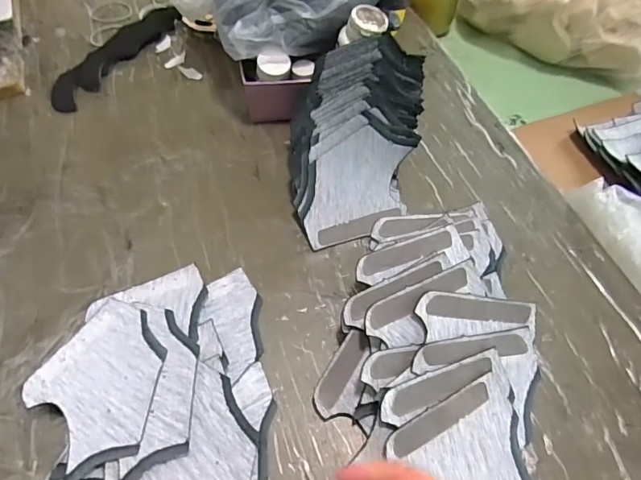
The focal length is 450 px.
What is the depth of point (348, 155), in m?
0.401
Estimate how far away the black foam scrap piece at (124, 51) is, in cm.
60.3
